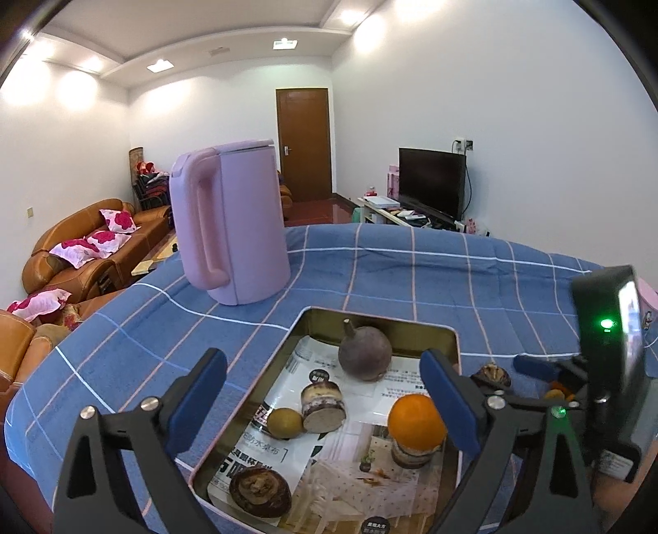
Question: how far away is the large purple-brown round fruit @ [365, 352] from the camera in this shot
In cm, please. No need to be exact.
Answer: About 20 centimetres.

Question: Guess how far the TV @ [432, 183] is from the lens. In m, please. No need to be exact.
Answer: About 1.58 metres.

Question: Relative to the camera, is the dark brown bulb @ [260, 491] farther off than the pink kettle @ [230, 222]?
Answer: No

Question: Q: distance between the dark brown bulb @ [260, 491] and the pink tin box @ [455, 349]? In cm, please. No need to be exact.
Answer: Estimated: 19 centimetres.

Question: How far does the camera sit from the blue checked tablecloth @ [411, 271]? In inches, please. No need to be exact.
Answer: The depth is 14 inches.

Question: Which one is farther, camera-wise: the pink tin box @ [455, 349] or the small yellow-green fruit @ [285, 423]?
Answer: The more distant is the pink tin box.

